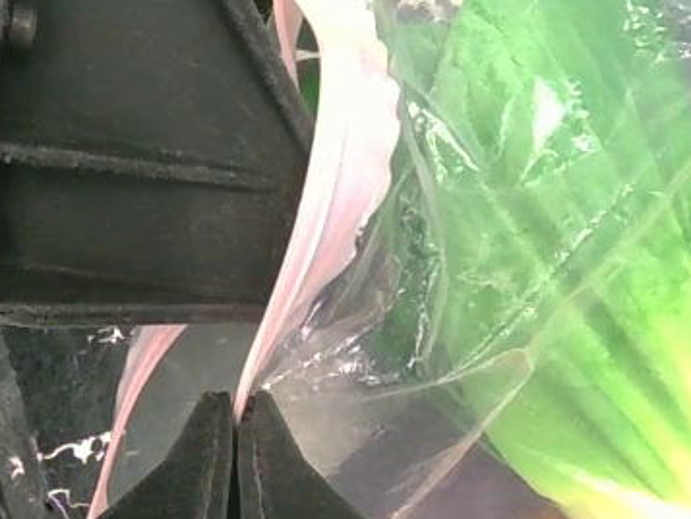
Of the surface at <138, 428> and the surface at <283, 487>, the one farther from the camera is the surface at <138, 428>.
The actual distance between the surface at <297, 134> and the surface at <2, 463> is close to 0.313 m.
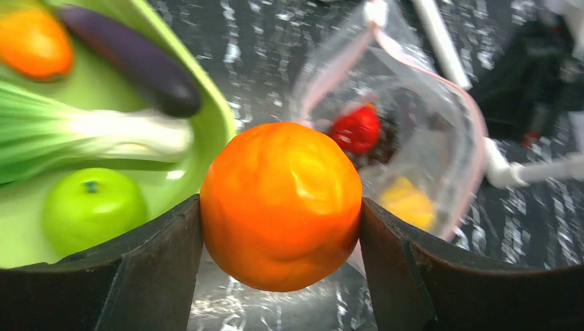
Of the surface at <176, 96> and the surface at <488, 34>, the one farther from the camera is the surface at <488, 34>.
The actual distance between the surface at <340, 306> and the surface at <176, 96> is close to 0.299 m.
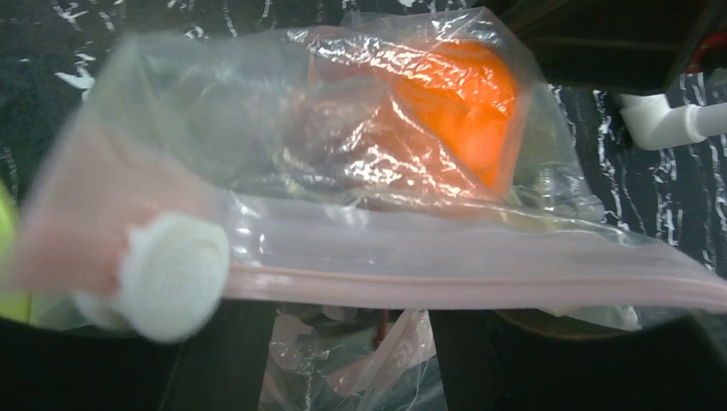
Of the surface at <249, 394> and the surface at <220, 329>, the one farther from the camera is the surface at <249, 394>.
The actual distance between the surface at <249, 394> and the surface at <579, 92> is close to 0.350 m.
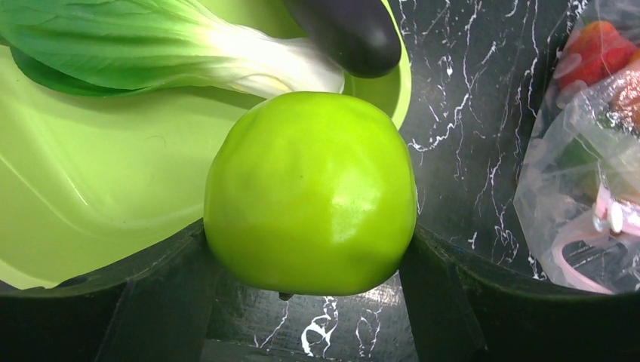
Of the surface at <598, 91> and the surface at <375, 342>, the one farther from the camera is the surface at <375, 342>.
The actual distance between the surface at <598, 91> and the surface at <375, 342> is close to 0.261 m.
